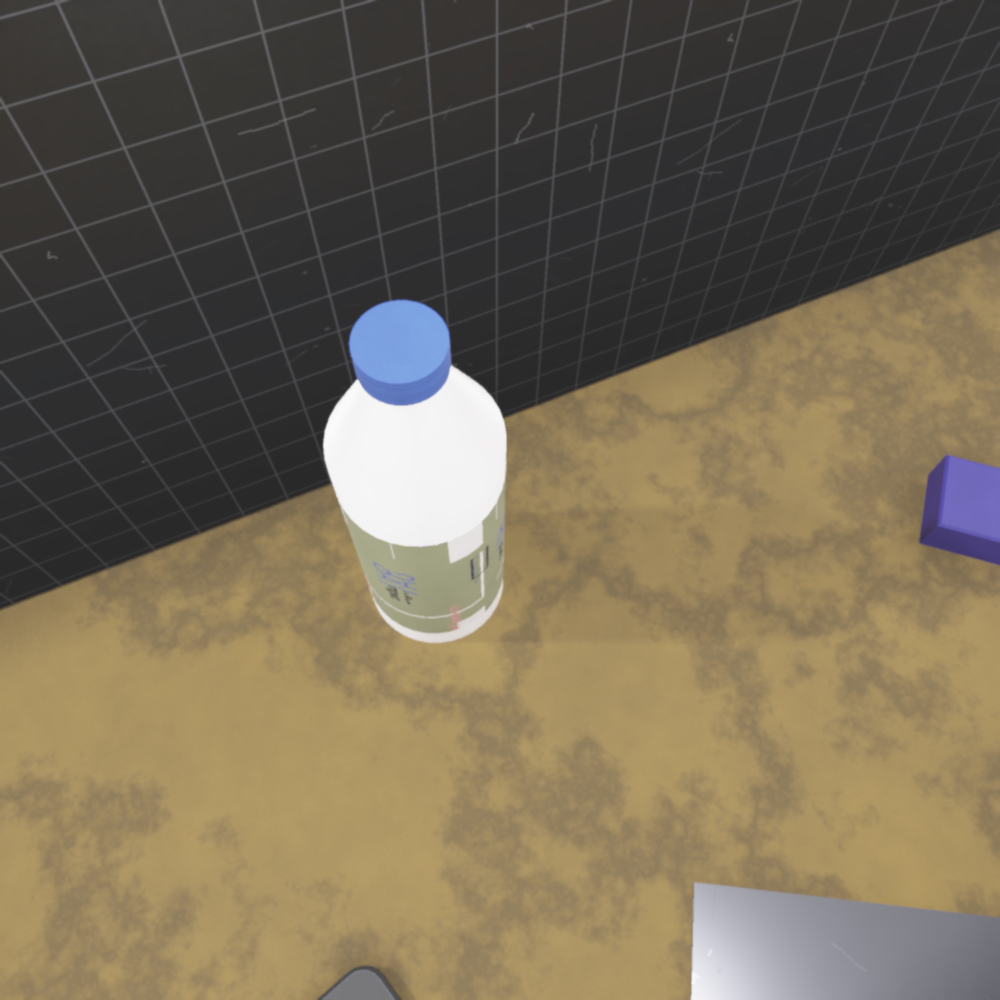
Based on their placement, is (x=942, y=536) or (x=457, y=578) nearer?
(x=457, y=578)

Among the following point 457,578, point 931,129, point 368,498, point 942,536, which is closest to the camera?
point 368,498

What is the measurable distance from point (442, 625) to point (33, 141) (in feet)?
0.87

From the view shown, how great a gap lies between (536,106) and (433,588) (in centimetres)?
25.9

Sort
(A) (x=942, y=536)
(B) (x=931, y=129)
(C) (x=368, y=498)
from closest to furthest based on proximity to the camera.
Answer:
(C) (x=368, y=498), (A) (x=942, y=536), (B) (x=931, y=129)

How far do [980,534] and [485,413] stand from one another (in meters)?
0.27

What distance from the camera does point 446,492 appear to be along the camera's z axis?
32.6cm

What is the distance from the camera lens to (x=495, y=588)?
0.44 m

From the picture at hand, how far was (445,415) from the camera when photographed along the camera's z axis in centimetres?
30.9

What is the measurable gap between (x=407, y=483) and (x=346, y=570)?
0.551ft

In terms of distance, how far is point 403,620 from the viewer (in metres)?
0.44

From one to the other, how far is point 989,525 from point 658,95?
0.28 m

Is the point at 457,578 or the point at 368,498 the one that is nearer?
the point at 368,498

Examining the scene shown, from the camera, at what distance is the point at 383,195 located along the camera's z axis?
0.50m

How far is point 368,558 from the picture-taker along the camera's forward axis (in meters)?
0.38

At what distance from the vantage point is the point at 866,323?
21.28 inches

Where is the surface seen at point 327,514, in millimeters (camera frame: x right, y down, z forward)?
(-88, 7, 489)

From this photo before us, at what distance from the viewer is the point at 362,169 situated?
1.558 ft

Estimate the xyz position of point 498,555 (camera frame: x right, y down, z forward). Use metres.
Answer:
(-0.001, 0.024, 0.412)

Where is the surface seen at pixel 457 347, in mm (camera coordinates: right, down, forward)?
(-29, -103, 647)

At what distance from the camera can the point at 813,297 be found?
80.8cm

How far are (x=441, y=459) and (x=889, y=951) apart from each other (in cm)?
28.8

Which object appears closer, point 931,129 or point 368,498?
point 368,498
